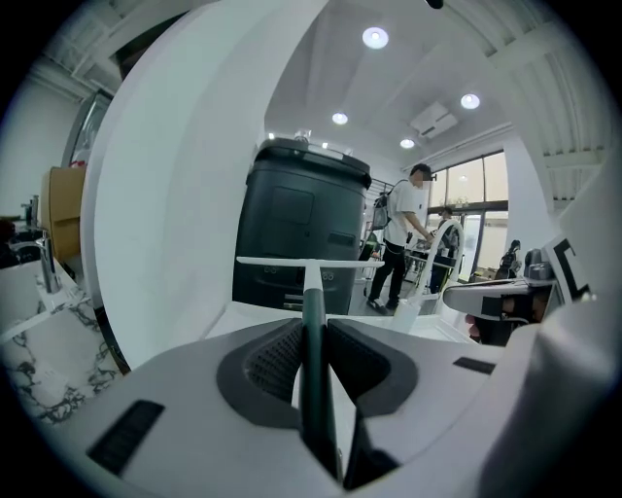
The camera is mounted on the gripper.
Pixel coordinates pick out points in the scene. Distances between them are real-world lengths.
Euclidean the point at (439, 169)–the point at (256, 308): 720.3 cm
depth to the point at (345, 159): 48.0 cm
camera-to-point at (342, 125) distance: 459.9 cm
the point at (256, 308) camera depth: 34.5 cm
